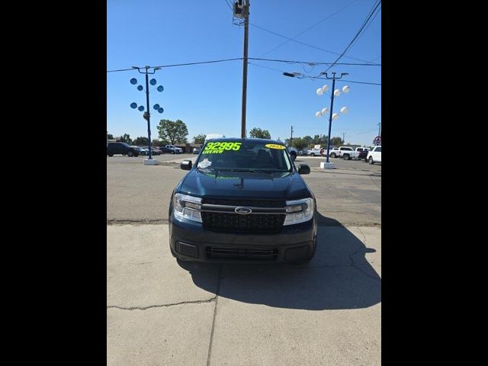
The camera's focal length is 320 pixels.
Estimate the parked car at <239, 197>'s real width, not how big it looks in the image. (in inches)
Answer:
~68.9 in
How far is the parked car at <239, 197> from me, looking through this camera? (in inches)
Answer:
~146.5 in
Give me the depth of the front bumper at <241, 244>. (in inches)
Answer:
~142.2 in
